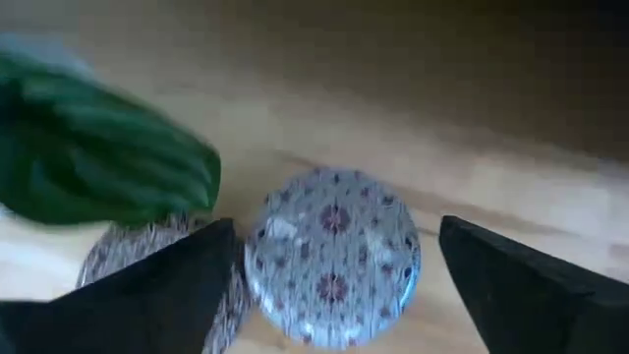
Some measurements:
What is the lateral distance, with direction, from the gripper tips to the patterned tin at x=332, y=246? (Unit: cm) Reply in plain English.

That's 0.4cm to the left.

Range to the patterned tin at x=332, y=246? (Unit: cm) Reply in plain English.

It's about 10.4cm away.

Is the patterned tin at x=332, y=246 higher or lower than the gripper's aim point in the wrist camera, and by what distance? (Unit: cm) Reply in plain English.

It's 0.2cm down.

